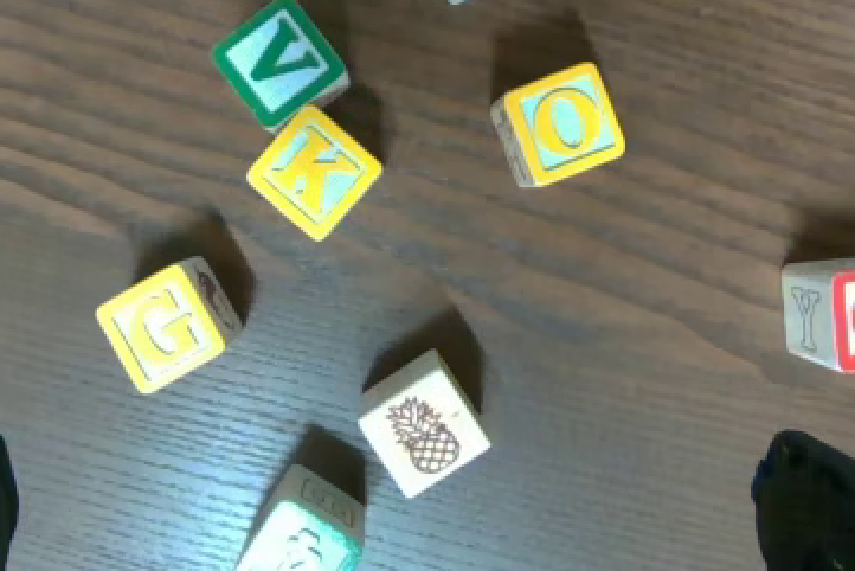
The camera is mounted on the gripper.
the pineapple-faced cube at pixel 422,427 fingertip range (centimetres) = 13.8
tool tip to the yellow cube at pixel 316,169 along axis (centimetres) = 13.9
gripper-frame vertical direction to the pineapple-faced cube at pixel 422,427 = down
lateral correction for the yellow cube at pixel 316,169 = left
